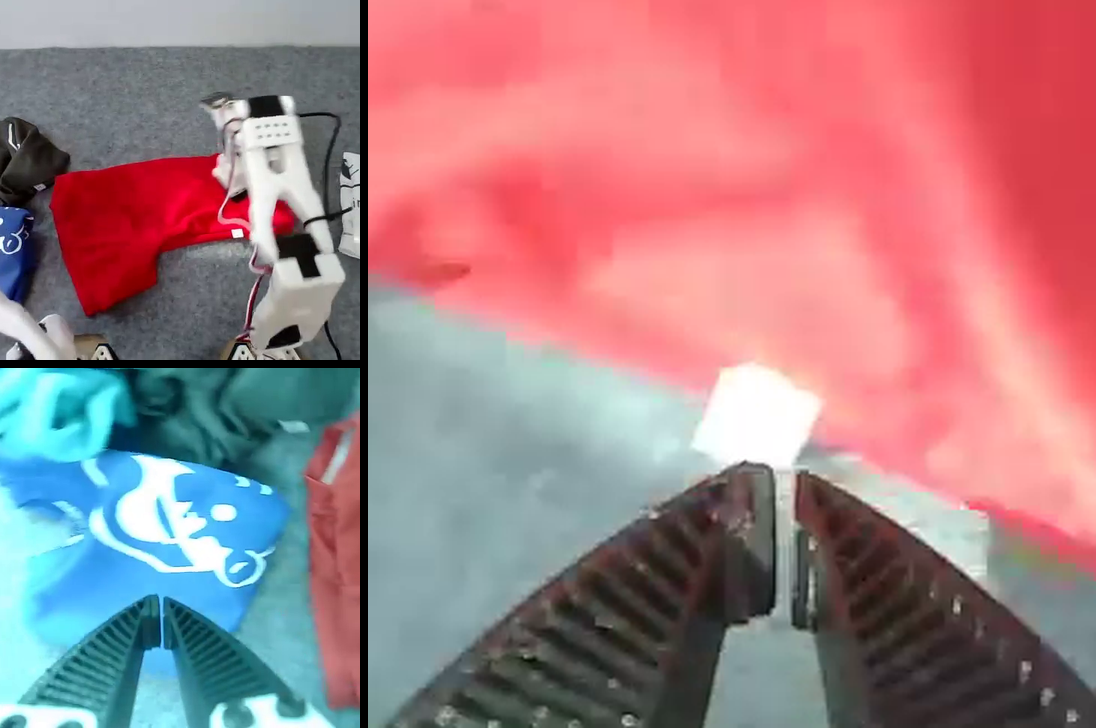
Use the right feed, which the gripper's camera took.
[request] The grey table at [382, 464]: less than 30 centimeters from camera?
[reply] yes
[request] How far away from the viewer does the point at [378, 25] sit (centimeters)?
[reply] 17.2 centimeters
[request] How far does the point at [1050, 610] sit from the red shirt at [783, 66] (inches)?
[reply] 5.3 inches
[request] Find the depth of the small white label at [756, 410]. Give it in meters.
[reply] 0.200 meters
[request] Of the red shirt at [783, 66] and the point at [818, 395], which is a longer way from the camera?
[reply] the point at [818, 395]
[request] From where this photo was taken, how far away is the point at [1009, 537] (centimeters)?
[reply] 21.0 centimeters
